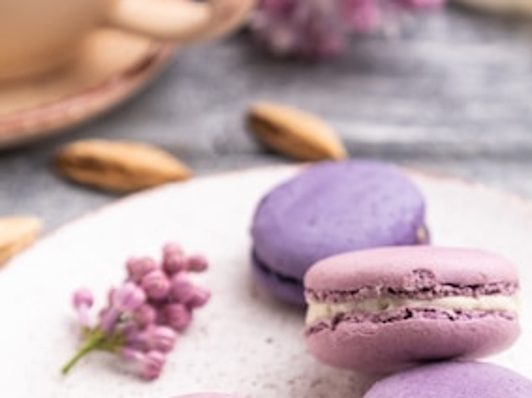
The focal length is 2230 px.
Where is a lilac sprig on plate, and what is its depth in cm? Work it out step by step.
Location: (141, 310)
Endpoints: (62, 372), (203, 258)
Size in pixels = √((203 - 62)² + (372 - 258)²) = 181 px
Physical size ≈ 4.1 cm
Distance from the camera = focal length × physical size / size in pixels = 2230 × 4.1 / 181 = 50.5 cm
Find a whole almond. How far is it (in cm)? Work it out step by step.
Location: (117, 166)
Endpoints: (53, 160), (190, 171)
Size in pixels = √((190 - 53)² + (171 - 160)²) = 137 px
Physical size ≈ 3.5 cm
Distance from the camera = focal length × physical size / size in pixels = 2230 × 3.5 / 137 = 57.0 cm
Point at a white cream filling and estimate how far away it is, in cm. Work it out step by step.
Location: (410, 301)
Endpoints: (307, 310), (516, 301)
Size in pixels = √((516 - 307)² + (310 - 301)²) = 209 px
Physical size ≈ 4.4 cm
Distance from the camera = focal length × physical size / size in pixels = 2230 × 4.4 / 209 = 46.9 cm
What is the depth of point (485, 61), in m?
0.657
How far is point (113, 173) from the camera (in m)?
0.575
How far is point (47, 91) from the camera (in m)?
0.602
